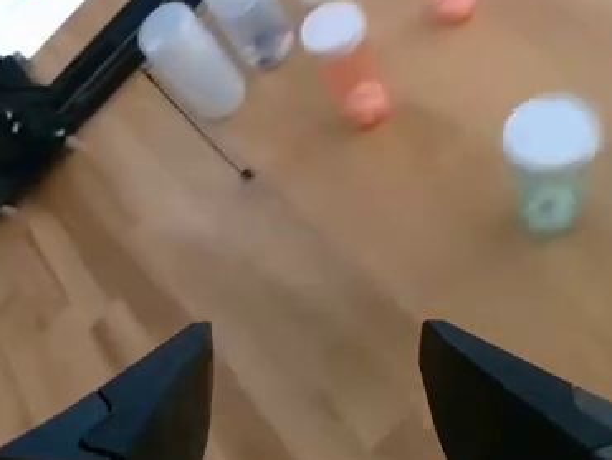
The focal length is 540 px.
If this photo were mirrored by mistake, on which side of the white cap at (553, 133) would the pink vial at (336, 25) appear, right or left?
Right.
If I push the white cap at (553, 133) from its right side, will it move toward the centre or away from the centre of the photo?
Toward the centre.
